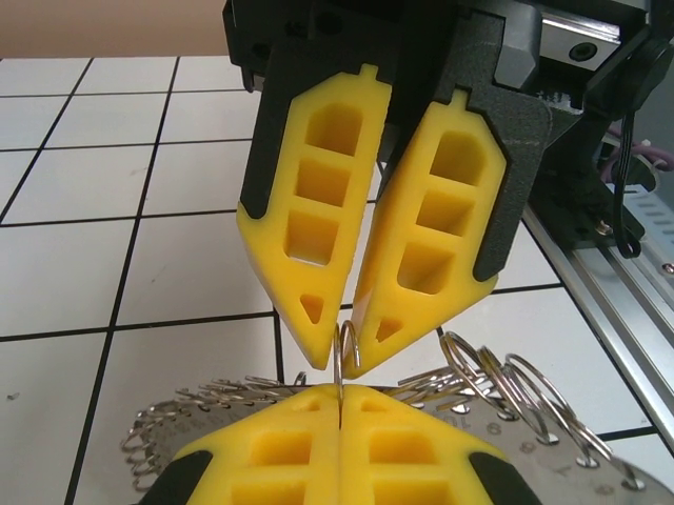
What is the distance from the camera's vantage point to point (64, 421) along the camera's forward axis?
0.703ft

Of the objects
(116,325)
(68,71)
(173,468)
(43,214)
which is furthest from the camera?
(68,71)

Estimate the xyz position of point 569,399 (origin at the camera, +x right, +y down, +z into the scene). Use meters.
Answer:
(0.133, 0.082, 0.234)

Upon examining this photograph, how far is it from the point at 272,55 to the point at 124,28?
566 millimetres

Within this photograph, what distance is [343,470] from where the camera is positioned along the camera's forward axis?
0.199 feet

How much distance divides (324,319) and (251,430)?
0.03 metres

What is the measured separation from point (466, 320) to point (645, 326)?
118mm

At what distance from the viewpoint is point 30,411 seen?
0.709ft

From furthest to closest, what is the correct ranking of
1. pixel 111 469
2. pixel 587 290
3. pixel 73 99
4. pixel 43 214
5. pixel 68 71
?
pixel 68 71, pixel 73 99, pixel 43 214, pixel 587 290, pixel 111 469

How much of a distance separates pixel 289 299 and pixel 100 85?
481mm

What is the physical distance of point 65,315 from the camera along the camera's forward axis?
0.26 m

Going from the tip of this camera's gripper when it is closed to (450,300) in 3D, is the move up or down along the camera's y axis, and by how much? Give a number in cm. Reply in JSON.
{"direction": "up", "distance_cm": 2.4}

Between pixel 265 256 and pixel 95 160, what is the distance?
34.7 cm

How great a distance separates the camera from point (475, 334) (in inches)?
10.24

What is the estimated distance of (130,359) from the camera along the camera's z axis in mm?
239

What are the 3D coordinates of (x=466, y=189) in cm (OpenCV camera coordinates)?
(2.8, -1.4, 8.9)

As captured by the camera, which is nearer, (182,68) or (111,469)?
(111,469)

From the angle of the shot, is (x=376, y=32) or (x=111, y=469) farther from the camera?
(x=111, y=469)

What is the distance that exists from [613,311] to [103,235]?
0.36m

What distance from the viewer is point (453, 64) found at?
8.8 centimetres

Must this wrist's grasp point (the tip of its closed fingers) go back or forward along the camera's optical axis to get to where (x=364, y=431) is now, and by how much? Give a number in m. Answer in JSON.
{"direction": "back", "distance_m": 0.023}

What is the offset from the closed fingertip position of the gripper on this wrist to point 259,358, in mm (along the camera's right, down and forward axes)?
(-45, 26, 150)

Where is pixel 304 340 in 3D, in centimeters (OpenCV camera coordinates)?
(-0.6, 1.8, 9.0)

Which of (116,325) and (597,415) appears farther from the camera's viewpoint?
(116,325)

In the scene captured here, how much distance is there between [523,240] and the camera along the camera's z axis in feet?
1.04

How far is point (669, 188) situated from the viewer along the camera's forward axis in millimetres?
368

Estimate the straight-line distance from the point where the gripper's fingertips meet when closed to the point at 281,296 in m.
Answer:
0.03
